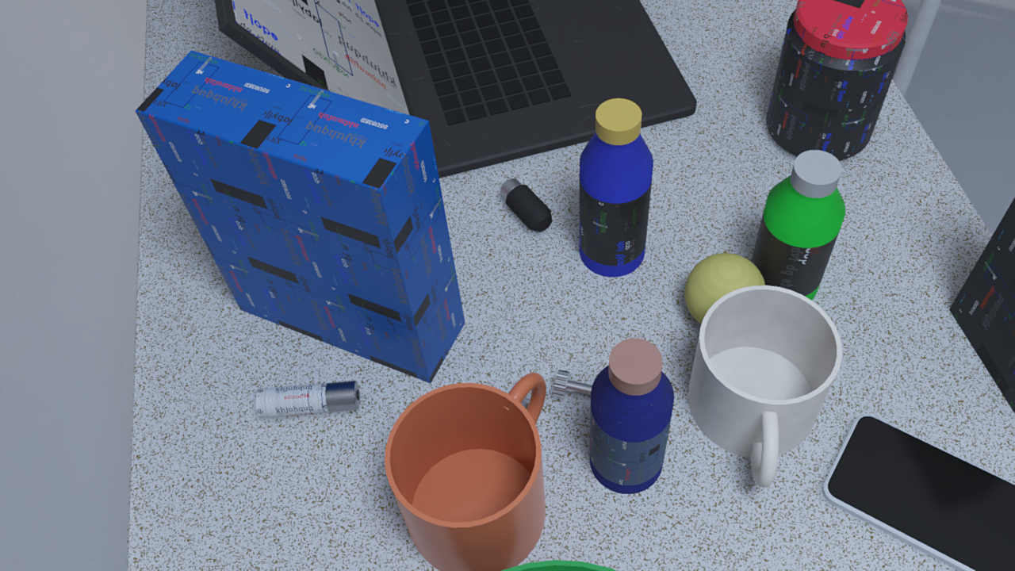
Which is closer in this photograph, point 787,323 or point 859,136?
point 787,323

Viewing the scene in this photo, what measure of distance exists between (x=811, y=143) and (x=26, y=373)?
4.253 ft

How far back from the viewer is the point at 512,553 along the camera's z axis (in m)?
0.579

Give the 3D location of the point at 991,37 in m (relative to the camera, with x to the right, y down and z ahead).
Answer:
(0.937, -0.479, 1.825)

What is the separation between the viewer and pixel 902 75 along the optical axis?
1.609 metres

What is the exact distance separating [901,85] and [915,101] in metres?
0.138

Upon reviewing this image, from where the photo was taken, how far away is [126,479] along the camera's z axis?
1.400 m

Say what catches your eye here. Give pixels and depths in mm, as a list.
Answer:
- mug [764,364]: 668 mm

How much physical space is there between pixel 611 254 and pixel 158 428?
0.351 metres

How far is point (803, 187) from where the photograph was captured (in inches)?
23.92

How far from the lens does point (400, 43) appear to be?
87.6cm

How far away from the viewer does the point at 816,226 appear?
622mm

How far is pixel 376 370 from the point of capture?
0.689 metres

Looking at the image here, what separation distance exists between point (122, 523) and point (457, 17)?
91.4 cm

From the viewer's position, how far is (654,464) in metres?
0.597

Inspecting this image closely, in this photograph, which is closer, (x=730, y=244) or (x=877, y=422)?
(x=877, y=422)

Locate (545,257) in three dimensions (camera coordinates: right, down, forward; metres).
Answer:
(0.030, -0.022, 0.739)

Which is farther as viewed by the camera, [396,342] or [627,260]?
[627,260]
